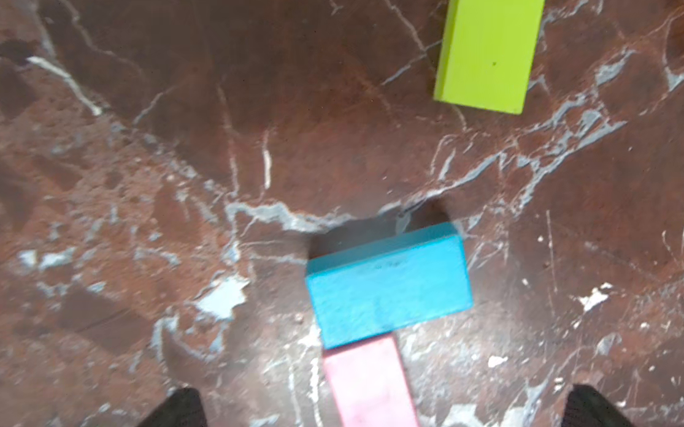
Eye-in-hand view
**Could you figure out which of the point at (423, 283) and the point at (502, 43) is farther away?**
The point at (423, 283) is further.

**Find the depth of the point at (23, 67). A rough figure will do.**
Close to 6 inches.

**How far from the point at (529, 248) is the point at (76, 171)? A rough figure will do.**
They're about 7 inches apart.

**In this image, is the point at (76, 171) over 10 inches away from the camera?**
no

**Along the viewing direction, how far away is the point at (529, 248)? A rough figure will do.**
Roughly 7 inches.

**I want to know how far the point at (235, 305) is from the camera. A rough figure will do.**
7 inches from the camera.

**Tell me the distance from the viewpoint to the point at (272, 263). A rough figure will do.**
Its depth is about 7 inches.

